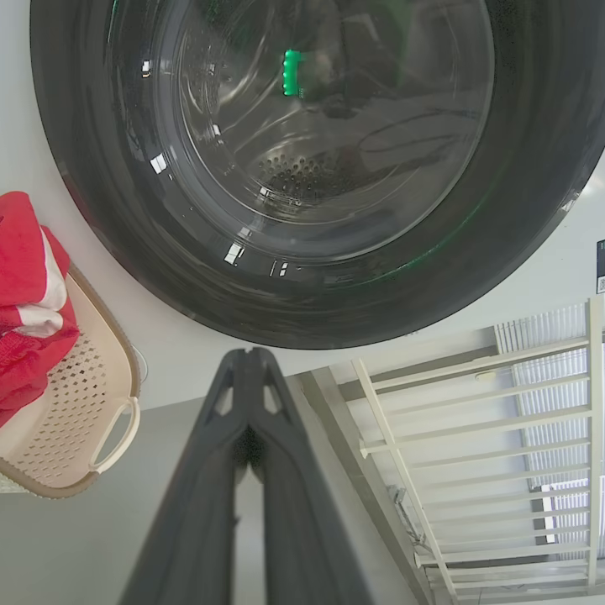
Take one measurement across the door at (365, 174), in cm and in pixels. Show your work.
Physical span ≈ 48.5 cm
Endpoints: (62, 174), (589, 174)
Span in pixels = 589 - 62 = 527 px
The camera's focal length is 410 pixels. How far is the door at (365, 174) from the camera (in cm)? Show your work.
Distance from the camera = focal length * physical span / span in pixels = 410 * 48.5 / 527 = 37.7 cm
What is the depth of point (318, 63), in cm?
39.1
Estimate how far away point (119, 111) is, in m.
0.383
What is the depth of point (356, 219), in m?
0.449
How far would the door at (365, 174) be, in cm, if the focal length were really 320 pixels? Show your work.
Distance from the camera = focal length * physical span / span in pixels = 320 * 48.5 / 527 = 29.4 cm
